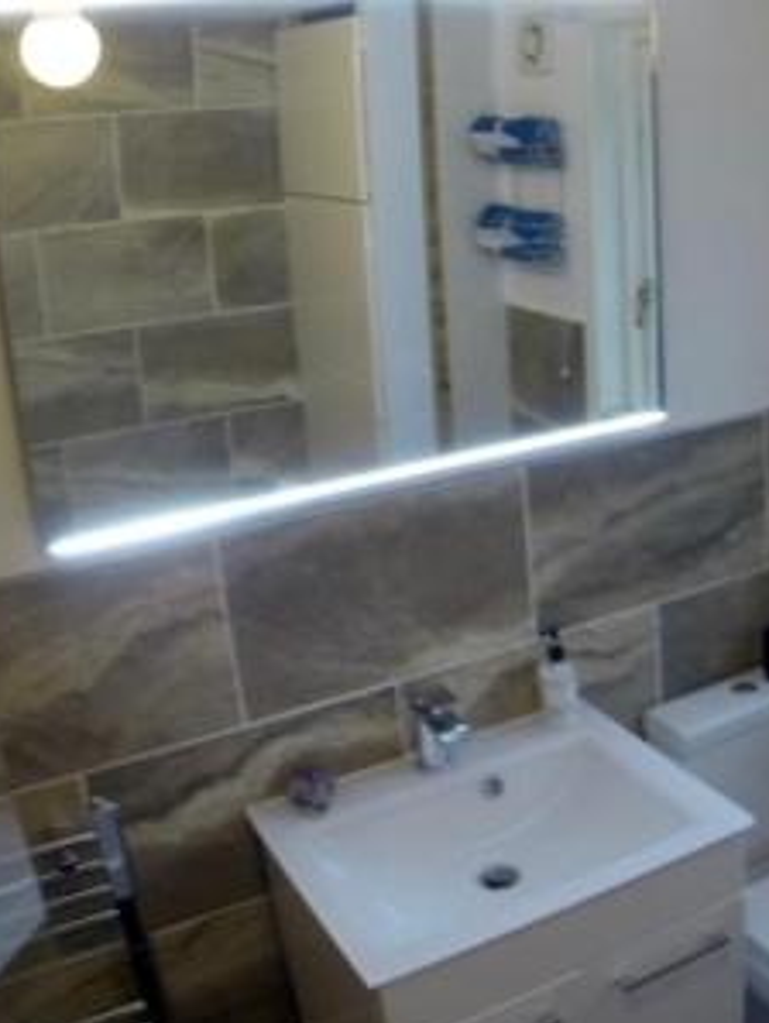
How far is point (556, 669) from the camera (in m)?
2.338
